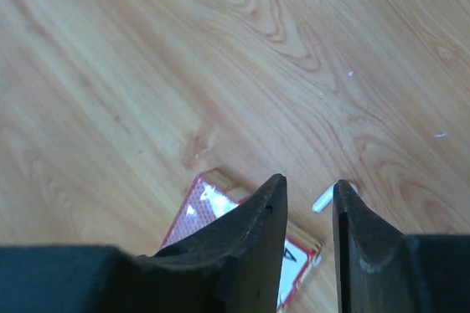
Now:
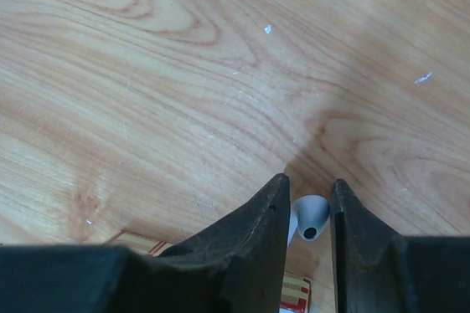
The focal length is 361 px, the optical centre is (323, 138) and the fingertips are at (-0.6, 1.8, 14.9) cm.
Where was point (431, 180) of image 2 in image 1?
[424, 204]
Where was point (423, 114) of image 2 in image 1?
[432, 158]
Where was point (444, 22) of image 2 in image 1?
[464, 103]
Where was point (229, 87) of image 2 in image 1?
[314, 101]
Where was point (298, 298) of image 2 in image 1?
[312, 248]
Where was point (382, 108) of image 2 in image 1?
[406, 145]
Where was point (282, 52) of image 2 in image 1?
[355, 90]
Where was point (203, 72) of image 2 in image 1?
[301, 87]
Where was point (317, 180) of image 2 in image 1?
[350, 177]
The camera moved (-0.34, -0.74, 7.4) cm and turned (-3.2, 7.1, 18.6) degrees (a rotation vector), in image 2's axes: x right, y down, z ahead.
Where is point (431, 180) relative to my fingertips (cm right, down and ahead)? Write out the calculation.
In image 1: (424, 204)
Lens distortion: small
Without the rotation = (424, 204) rotated by (3.2, -7.1, -18.6) degrees = (389, 155)
Disparity in x = 389 - 431 = -42 px
Pixels from centre = 389 - 323 = 66 px
Depth = (focal length · move right - pixels from centre · move ahead) / disparity = (361 · (-0.34) - 66 · 7.4) / (-42) = (-122.74 - 488.4) / (-42) = -611.14 / (-42) = 14.6 cm
Right of the camera = (x - centre x) · depth / focal length = (431 - 323) · 14.6 / 361 = 4.4 cm
Down from the camera = (y - centre y) · depth / focal length = (180 - 138) · 14.6 / 361 = 1.7 cm
From the fingertips = (right, down, depth) - fingertips = (4.4, 1.7, 14.6) - (-0.6, 1.8, 14.9) = (5.0, -0.1, -0.3) cm
Between the fingers? maybe
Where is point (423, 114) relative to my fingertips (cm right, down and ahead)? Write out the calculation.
In image 1: (432, 158)
Lens distortion: small
Without the rotation = (432, 158) rotated by (3.2, -7.1, -18.6) degrees = (383, 110)
Disparity in x = 383 - 423 = -40 px
Pixels from centre = 383 - 323 = 60 px
Depth = (focal length · move right - pixels from centre · move ahead) / disparity = (361 · (-0.34) - 60 · 7.4) / (-40) = (-122.74 - 444) / (-40) = -566.74 / (-40) = 14.2 cm
Right of the camera = (x - centre x) · depth / focal length = (423 - 323) · 14.2 / 361 = 3.9 cm
Down from the camera = (y - centre y) · depth / focal length = (114 - 138) · 14.2 / 361 = -0.9 cm
From the fingertips = (right, down, depth) - fingertips = (3.9, -0.9, 14.2) - (-0.6, 1.8, 14.9) = (4.5, -2.7, -0.7) cm
Between the fingers? no
